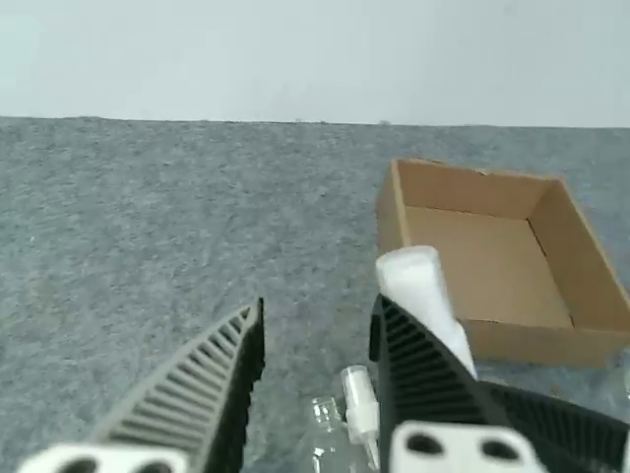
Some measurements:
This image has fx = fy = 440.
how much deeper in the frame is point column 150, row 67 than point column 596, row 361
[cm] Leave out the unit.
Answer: 17.4
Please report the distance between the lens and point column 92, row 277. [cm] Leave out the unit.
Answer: 32.7
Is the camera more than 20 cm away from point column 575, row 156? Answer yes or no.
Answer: Yes
